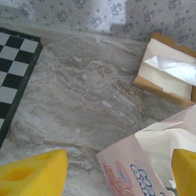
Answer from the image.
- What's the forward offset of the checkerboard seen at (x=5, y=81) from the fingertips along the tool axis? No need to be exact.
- Approximately 31 cm.
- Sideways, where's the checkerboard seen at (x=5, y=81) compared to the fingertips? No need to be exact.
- Roughly 29 cm to the left for the checkerboard seen at (x=5, y=81).
